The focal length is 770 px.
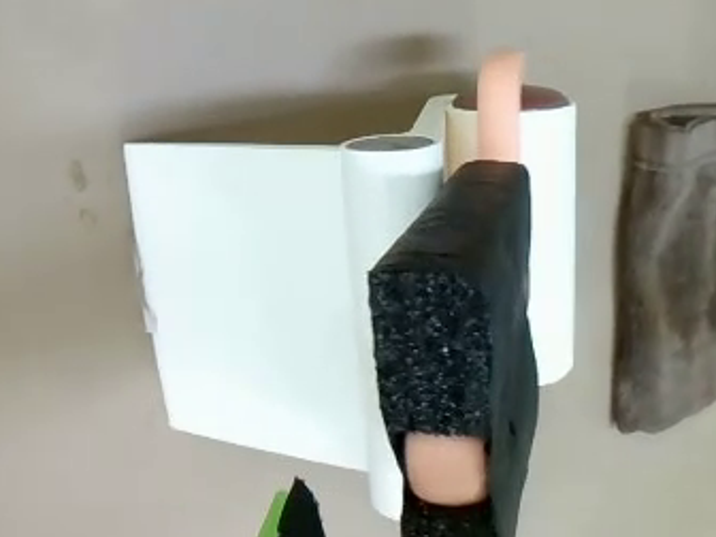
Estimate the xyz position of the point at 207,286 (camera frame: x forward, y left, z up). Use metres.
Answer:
(0.250, 0.049, -0.006)

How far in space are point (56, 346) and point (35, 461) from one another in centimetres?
4.5

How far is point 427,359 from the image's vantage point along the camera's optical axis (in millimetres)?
132

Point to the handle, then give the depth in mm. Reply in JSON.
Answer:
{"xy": [446, 467], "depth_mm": 140}

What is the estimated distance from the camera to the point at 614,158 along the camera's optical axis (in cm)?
33.5

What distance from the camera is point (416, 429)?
5.41 inches

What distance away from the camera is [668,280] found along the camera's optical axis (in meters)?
0.351

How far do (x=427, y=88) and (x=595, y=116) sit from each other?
0.087 metres

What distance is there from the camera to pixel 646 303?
350 millimetres

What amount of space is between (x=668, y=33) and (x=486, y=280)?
0.262 metres

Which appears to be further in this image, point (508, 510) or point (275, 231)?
point (275, 231)

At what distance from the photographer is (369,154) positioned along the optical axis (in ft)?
0.609

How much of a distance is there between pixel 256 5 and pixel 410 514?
0.584 ft

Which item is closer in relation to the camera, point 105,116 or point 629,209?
point 105,116

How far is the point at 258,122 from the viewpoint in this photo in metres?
0.263

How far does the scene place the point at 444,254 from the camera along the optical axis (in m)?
0.131

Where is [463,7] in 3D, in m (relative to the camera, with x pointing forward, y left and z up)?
(0.284, -0.039, 0.101)

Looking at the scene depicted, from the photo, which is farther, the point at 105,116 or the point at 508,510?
the point at 105,116
